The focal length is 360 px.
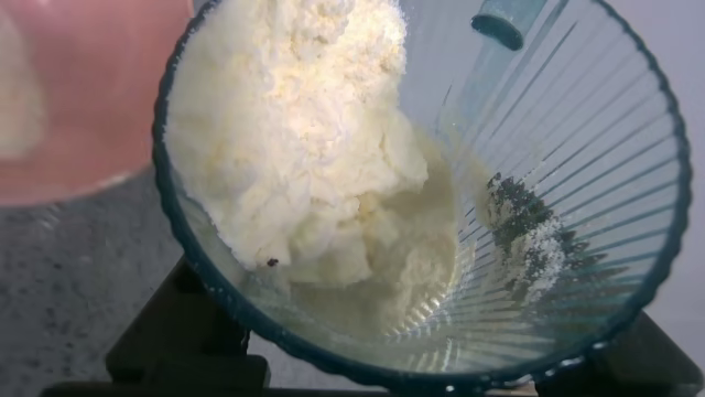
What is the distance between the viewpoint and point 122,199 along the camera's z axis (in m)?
0.196

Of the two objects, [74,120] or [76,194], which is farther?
[74,120]

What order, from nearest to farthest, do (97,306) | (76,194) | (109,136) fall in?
(76,194) < (109,136) < (97,306)

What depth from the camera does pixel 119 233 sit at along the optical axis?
192mm

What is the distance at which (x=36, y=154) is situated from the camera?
0.151m

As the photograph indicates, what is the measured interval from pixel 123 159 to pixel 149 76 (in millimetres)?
49

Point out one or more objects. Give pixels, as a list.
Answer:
- cup [573, 165]

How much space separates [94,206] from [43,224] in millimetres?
23

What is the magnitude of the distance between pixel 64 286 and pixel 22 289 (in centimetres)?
1.5

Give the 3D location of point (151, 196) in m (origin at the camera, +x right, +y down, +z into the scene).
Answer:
(-0.116, -0.003, 0.209)

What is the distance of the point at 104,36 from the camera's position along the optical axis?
6.69 inches

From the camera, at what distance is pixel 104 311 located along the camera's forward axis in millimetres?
180

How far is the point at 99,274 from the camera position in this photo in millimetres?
182

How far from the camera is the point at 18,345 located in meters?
0.154

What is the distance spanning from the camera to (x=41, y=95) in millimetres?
166

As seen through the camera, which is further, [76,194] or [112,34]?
[112,34]

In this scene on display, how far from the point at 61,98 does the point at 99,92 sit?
0.017 metres

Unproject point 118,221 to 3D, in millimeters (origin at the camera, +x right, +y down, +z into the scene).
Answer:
(-126, 10, 193)
